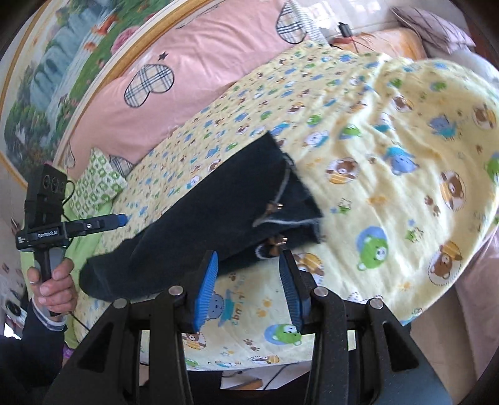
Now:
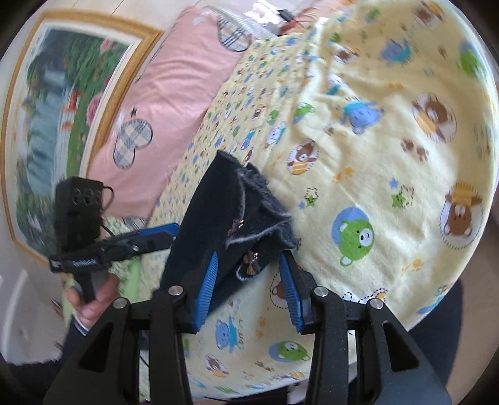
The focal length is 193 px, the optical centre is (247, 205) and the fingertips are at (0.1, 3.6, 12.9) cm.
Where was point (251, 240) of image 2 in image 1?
[288, 225]
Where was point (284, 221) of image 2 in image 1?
[319, 218]
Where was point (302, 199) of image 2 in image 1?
[335, 205]
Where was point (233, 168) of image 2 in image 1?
[281, 154]
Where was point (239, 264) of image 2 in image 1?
[260, 243]
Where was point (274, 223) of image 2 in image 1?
[313, 217]
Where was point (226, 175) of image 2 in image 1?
[270, 156]
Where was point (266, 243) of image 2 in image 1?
[298, 231]
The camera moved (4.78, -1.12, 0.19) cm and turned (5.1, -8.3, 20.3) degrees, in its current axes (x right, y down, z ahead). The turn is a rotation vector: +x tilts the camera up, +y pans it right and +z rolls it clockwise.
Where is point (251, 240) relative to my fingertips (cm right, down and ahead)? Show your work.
In image 1: (288, 225)
Lens distortion: small
Without the rotation = (288, 225) rotated by (-5.1, 8.3, -20.3) degrees = (326, 222)
Parallax in x = 326 - 251 = 75 px
Pixels from centre = 326 - 247 = 79 px
Depth = (focal length × move right - pixels from centre × move ahead) / parallax = (193 × 4.78 - 79 × 0.19) / 75 = (922.54 - 15.01) / 75 = 907.53 / 75 = 12.1 cm
Right of the camera = (x - centre x) × depth / focal length = (251 - 247) × 12.1 / 193 = 0.3 cm
Down from the camera = (y - centre y) × depth / focal length = (240 - 205) × 12.1 / 193 = 2.2 cm
From the fingertips = (right, down, depth) - fingertips = (0.3, 2.2, 12.1) - (0.1, 3.6, 12.9) = (0.2, -1.4, -0.8) cm
Between the fingers? maybe
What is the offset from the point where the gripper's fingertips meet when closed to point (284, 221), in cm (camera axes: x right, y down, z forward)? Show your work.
In image 1: (319, 218)
Lens distortion: small
Without the rotation = (319, 218) rotated by (-5.1, 8.3, -20.3) degrees = (356, 204)
Parallax in x = 356 - 284 = 72 px
Pixels from centre = 356 - 247 = 109 px
Depth = (focal length × move right - pixels from centre × move ahead) / parallax = (193 × 4.78 - 109 × 0.19) / 72 = (922.54 - 20.71) / 72 = 901.83 / 72 = 12.5 cm
Right of the camera = (x - centre x) × depth / focal length = (284 - 247) × 12.5 / 193 = 2.4 cm
Down from the camera = (y - centre y) × depth / focal length = (221 - 205) × 12.5 / 193 = 1.0 cm
From the fingertips = (right, down, depth) - fingertips = (2.4, 1.0, 12.5) - (0.1, 3.6, 12.9) = (2.3, -2.6, -0.4) cm
Between the fingers? no
